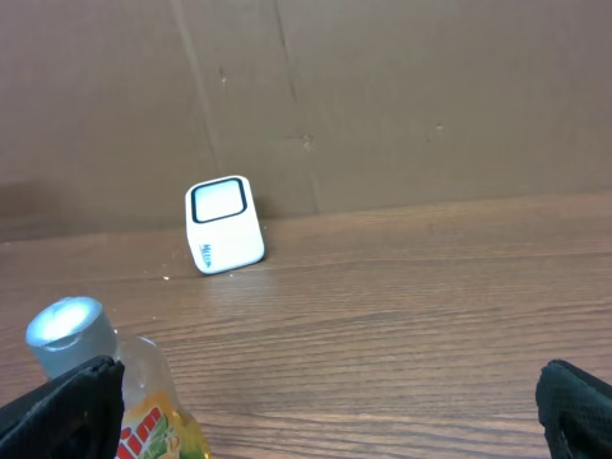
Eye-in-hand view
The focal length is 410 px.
[request] What is the Euclidean distance from the gripper fingertips to the bottle? In cm, please.
[reply] 14.4
